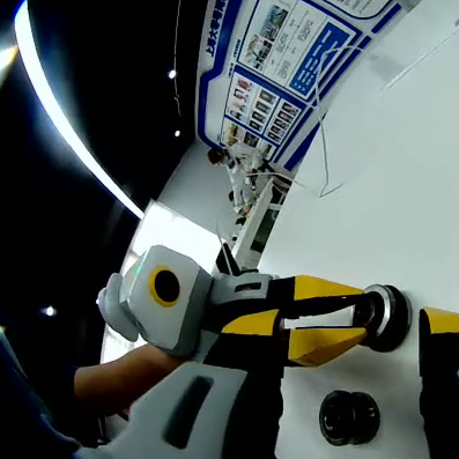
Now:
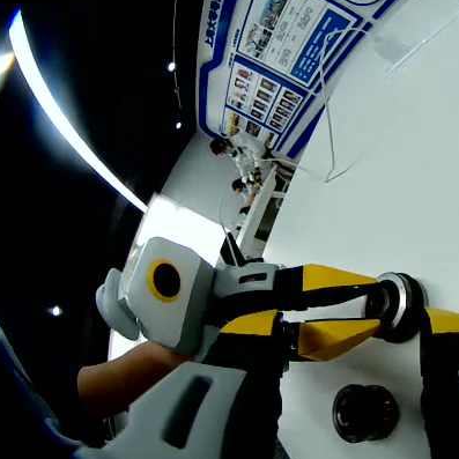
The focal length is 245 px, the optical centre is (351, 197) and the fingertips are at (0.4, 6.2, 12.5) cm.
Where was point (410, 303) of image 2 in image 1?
[394, 313]
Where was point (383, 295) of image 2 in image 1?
[369, 305]
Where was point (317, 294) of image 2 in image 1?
[308, 303]
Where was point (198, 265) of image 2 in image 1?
[196, 273]
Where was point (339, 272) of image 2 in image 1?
[329, 283]
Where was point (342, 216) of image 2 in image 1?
[335, 230]
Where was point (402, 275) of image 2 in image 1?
[388, 287]
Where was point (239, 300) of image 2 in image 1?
[235, 307]
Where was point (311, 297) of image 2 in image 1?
[302, 306]
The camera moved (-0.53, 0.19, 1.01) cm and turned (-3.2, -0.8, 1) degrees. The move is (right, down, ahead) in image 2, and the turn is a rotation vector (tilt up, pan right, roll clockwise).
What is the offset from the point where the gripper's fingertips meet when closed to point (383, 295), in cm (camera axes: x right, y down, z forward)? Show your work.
Match in image 1: (369, 305)
Lens distortion: small
With the camera's turn undone = (369, 305) rotated by (3.2, 0.8, -1) degrees = (374, 289)
Disparity in x = 374 - 383 = -9 px, too small to triangulate
Depth by eye ~ 13.3 cm
Right of the camera ~ 1.8 cm
Down from the camera ~ 5.7 cm
From the fingertips = (right, down, depth) - fingertips = (1.8, 5.7, 13.3) - (0.4, 6.2, 12.5) = (1.4, -0.5, 0.8) cm
Between the fingers? maybe
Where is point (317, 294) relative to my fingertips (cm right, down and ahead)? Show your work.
Match in image 1: (308, 303)
Lens distortion: small
With the camera's turn undone = (308, 303) rotated by (3.2, 0.8, -1) degrees = (314, 288)
Disparity in y = 288 - 294 = -6 px, too small to triangulate
Depth by eye ~ 14.1 cm
Right of the camera ~ -2.1 cm
Down from the camera ~ 5.9 cm
From the fingertips = (right, down, depth) - fingertips = (-2.1, 5.9, 14.1) - (0.4, 6.2, 12.5) = (-2.5, -0.3, 1.6) cm
Between the fingers? no
